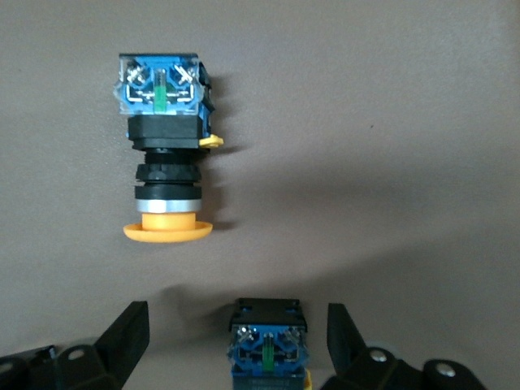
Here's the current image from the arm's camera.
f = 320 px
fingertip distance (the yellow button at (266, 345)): 2.8cm
